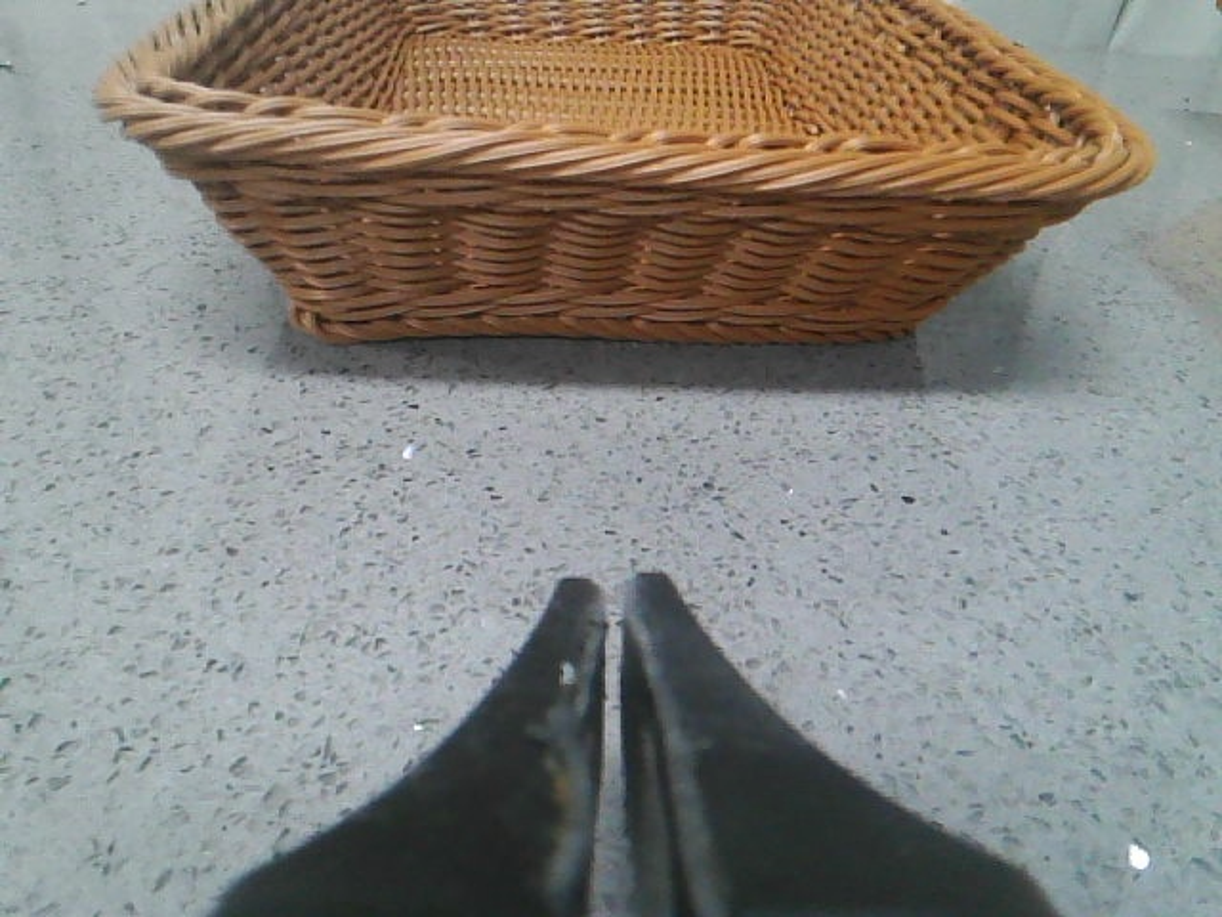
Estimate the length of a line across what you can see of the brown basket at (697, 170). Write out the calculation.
Real span ≈ 21.4 cm
Edges: (172, 170), (1148, 170)
Apparent span = 1148 - 172 = 976 px
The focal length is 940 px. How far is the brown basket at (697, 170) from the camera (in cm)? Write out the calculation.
Distance from the camera = focal length * real span / apparent span = 940 * 21.4 / 976 = 20.6 cm
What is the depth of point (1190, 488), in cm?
22.3
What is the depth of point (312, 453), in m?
0.212
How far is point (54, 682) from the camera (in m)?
0.158
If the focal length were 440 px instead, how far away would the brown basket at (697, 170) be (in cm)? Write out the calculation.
Distance from the camera = focal length * real span / apparent span = 440 * 21.4 / 976 = 9.6 cm
